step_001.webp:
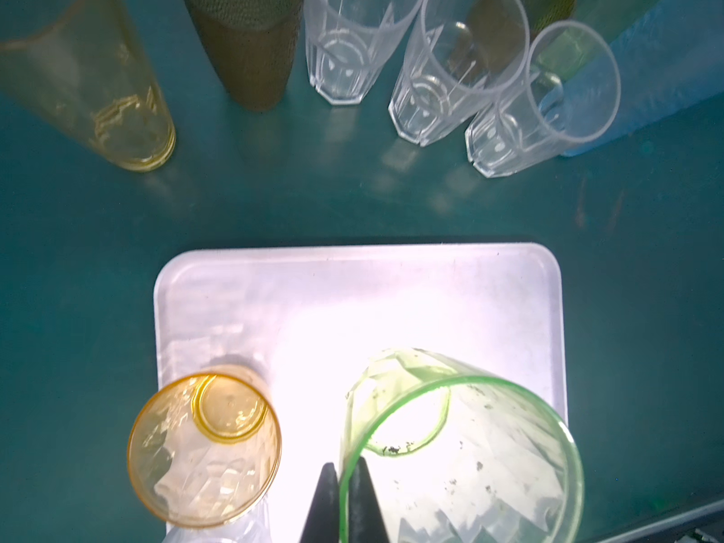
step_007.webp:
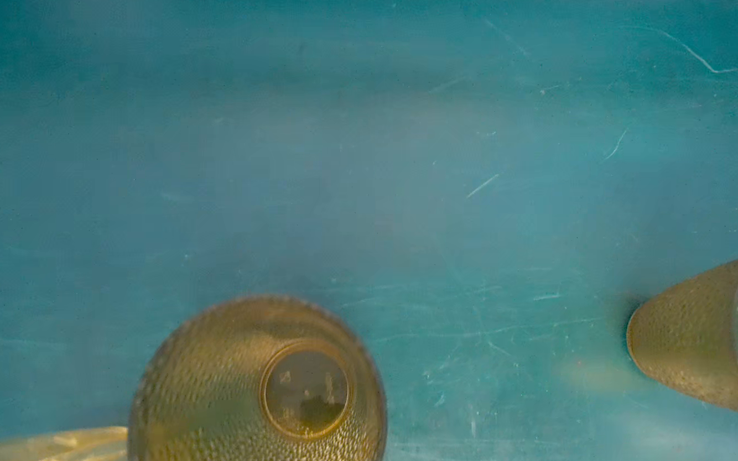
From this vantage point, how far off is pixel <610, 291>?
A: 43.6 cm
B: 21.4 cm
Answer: B
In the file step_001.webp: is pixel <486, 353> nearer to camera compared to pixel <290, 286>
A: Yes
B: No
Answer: B
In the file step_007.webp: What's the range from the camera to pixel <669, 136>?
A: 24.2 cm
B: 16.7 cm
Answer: A
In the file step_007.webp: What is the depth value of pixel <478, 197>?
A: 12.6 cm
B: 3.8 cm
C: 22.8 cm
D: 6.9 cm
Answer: C
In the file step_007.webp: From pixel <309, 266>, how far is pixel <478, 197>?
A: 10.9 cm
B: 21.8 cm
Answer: A
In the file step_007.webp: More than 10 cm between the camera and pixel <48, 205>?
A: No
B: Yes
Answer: B
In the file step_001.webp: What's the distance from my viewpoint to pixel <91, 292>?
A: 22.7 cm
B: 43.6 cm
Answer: A
